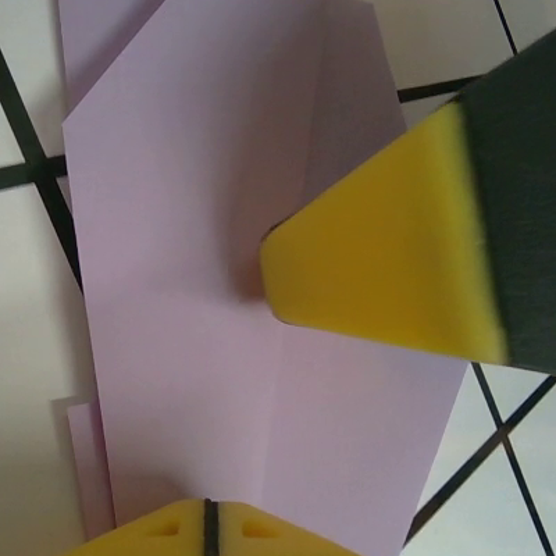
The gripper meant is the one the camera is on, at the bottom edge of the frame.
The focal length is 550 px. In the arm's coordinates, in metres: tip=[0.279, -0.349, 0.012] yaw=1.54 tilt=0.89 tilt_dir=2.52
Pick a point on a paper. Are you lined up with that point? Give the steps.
Paper: pixel (228, 403)
Going straight down, the gripper lands at: (193, 527)
Gap right in the image ≈ 0.007 m
Gap up in the image ≈ 0.022 m
Image right, in the arm's axes = (cos(yaw), sin(yaw)) = (cos(1.54), sin(1.54)) = (0.031, 1.000)
Image up, in the arm's axes = (-sin(yaw), cos(yaw)) = (-1.000, 0.031)
Move = gap right × image right + gap up × image up = 0.007 × (0.031, 1.000) + 0.022 × (-1.000, 0.031) = (-0.022, 0.008) m
New position = tip + move = (0.279, -0.349) + (-0.022, 0.008) = (0.257, -0.341) m
Distance to move = √((-0.022)² + 0.008²) = 0.023 m
Lined up (within 0.02 m)? 0.023 ≥ 0.02, so no
